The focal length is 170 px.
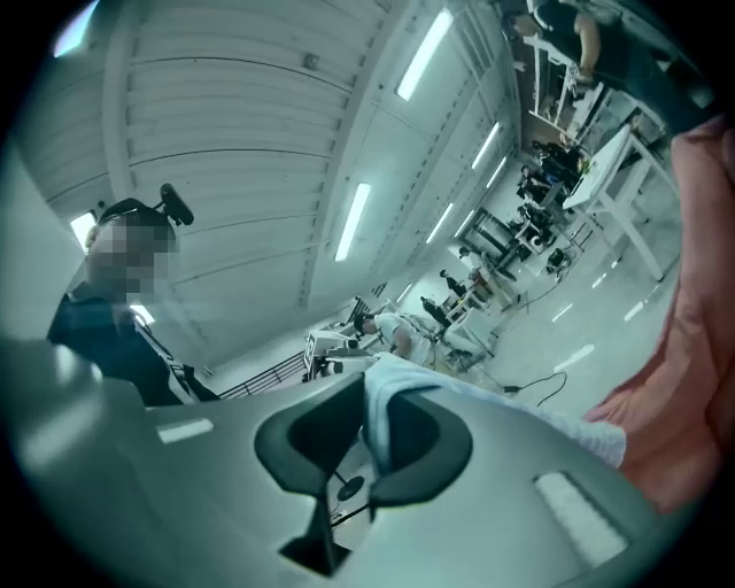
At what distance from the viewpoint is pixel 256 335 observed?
2.913 metres

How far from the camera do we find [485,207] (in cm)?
402.2

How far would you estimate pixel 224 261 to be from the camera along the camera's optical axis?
5.164 feet

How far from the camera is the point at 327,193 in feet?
5.935

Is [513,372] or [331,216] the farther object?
[331,216]

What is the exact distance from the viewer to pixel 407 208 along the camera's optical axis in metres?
3.196

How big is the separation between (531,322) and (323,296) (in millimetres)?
3462

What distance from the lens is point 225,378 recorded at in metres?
2.721

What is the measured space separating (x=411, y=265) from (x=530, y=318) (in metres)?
3.297

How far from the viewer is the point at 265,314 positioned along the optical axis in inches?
106.21

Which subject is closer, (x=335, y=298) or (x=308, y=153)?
(x=308, y=153)

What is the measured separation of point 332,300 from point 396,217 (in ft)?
7.385

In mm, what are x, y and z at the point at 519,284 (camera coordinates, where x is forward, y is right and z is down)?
(3061, 3148, -89)

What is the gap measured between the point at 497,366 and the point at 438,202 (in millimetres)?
3748

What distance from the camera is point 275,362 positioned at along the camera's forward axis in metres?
3.227

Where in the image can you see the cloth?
[391, 378]

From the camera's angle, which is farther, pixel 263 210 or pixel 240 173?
pixel 263 210

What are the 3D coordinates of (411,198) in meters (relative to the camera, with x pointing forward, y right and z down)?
(3.062, 0.740, -1.739)
